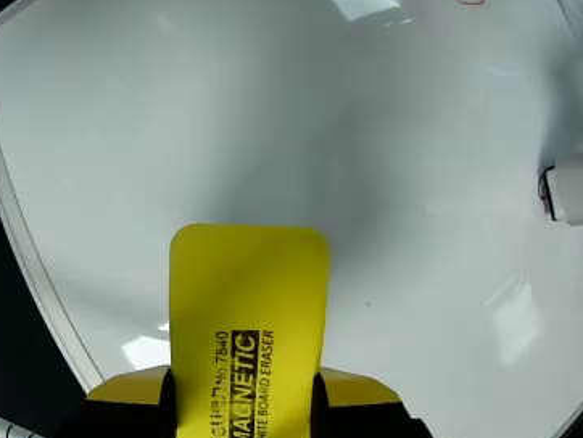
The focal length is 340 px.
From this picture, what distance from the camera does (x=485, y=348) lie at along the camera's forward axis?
7.95 inches

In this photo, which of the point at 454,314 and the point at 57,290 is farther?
the point at 454,314

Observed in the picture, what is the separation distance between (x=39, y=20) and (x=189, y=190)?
0.574 ft

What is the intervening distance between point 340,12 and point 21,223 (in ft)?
0.792

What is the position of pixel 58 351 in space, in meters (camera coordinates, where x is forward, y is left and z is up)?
(0.159, 0.139, -0.082)

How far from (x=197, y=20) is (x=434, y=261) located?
0.206m

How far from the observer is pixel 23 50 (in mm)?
157

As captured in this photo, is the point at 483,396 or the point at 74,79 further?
the point at 483,396

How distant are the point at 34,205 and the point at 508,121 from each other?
324 mm

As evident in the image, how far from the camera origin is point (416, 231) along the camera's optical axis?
7.61 inches

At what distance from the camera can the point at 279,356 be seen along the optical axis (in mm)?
92

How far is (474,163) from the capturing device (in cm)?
20.2

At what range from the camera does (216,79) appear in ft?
0.582

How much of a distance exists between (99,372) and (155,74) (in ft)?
0.592

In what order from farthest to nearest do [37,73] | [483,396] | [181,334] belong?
1. [483,396]
2. [37,73]
3. [181,334]

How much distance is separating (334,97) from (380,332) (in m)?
0.139

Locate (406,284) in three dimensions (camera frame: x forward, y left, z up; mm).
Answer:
(192, -69, -38)

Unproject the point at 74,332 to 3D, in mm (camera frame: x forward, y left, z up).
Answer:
(161, 125, -67)

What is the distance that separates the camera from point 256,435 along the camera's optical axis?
9.0 cm

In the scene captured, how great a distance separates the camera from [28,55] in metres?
0.158

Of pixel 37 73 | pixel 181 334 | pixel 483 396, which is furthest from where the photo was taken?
pixel 483 396

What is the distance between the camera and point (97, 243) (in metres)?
0.165
